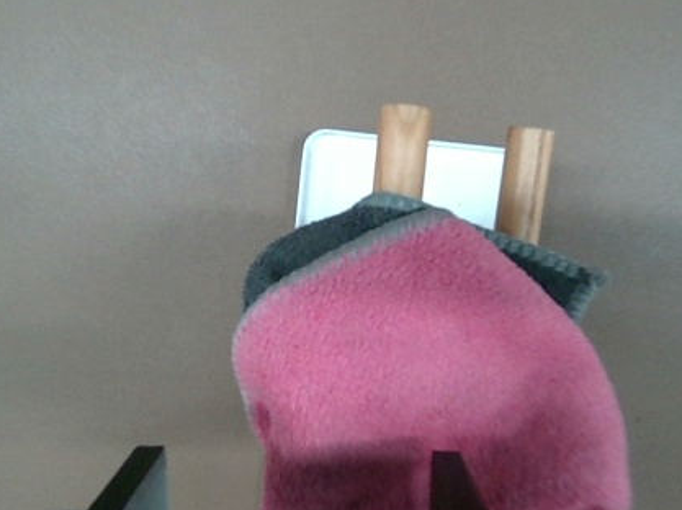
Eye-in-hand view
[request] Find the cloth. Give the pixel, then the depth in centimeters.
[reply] x=440, y=368, 16 centimeters
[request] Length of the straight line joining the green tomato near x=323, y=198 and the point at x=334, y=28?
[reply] Can't see any green tomato
